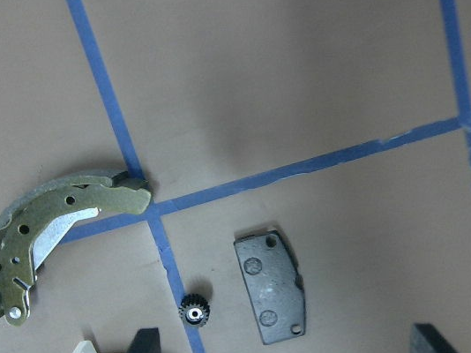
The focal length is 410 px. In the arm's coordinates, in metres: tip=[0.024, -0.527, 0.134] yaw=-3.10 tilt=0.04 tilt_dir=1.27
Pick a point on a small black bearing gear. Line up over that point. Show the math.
Small black bearing gear: pixel (193, 309)
Where the gripper would land: (271, 236)
Offset right in the picture ≈ -0.058 m
Offset up in the picture ≈ -0.054 m
Picture right, in the arm's axes = (cos(yaw), sin(yaw)) = (cos(-3.10), sin(-3.10)) = (-0.999, -0.042)
Picture up, in the arm's axes = (-sin(yaw), cos(yaw)) = (0.042, -0.999)
Move = offset right × picture right + offset up × picture up = -0.058 × (-0.999, -0.042) + (-0.054) × (0.042, -0.999) = (0.056, 0.056) m
Target = tip + move = (0.024, -0.527) + (0.056, 0.056) = (0.080, -0.471) m
Length of the move = √(0.056² + 0.056²) = 0.079 m
Lined up before moving (within 0.02 m)? 0.079 ≥ 0.02, so no
